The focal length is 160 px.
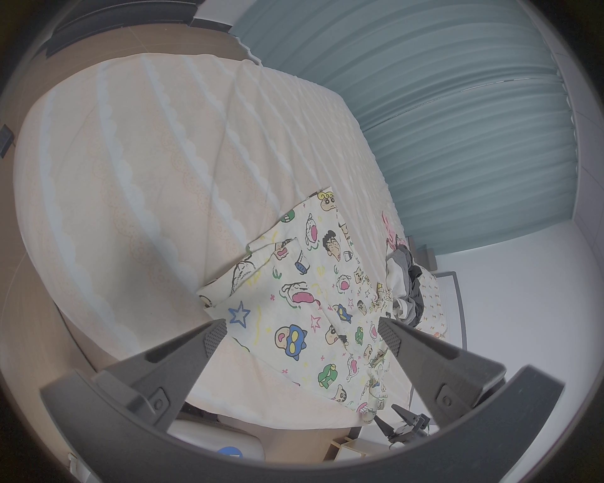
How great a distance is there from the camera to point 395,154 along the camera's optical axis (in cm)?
119.8

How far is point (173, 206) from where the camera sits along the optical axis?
0.428 feet

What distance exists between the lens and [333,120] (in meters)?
0.57

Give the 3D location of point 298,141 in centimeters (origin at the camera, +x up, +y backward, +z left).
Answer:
(22.0, -32.9, 0.6)

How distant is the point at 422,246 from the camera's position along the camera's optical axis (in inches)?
68.96

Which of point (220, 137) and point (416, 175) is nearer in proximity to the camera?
point (220, 137)

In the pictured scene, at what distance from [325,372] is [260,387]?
4.54 inches

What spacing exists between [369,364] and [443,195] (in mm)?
1662

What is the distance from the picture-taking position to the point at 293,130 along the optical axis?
0.33 m

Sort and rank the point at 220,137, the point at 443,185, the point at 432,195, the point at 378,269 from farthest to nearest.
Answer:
the point at 432,195 → the point at 443,185 → the point at 378,269 → the point at 220,137

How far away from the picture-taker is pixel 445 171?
1.08 metres

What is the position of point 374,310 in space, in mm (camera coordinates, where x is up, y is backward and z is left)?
(-202, -432, -215)

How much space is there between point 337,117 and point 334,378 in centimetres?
90.8

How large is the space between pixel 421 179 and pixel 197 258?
5.675ft

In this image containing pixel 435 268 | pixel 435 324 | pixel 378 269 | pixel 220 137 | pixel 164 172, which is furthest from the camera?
pixel 435 268

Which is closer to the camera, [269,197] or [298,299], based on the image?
[298,299]

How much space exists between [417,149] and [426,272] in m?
1.13

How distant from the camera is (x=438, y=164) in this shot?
42.44 inches

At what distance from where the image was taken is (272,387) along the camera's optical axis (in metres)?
0.16

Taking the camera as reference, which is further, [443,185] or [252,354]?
[443,185]

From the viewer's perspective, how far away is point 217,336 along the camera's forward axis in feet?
0.27

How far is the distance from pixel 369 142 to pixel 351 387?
1.58 metres

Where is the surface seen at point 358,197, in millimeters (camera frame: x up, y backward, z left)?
(150, -535, -197)
